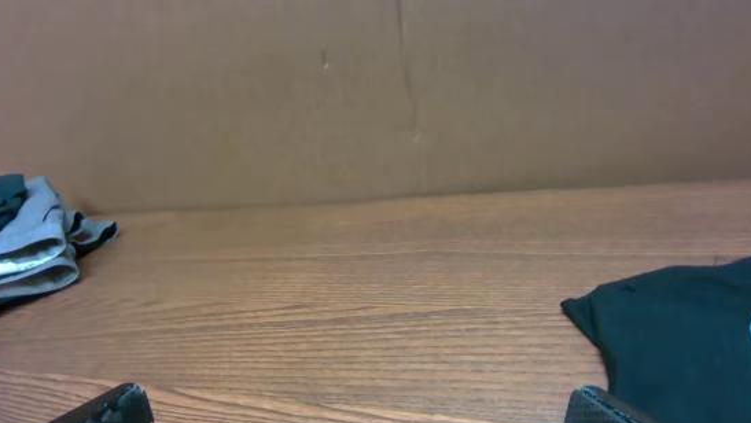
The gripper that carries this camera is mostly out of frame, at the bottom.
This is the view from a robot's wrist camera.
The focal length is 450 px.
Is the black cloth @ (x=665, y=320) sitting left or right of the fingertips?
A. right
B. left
A.
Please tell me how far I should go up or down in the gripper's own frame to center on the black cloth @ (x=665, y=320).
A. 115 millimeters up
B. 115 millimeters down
B.
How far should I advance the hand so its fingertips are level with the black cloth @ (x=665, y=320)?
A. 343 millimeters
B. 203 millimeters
B.
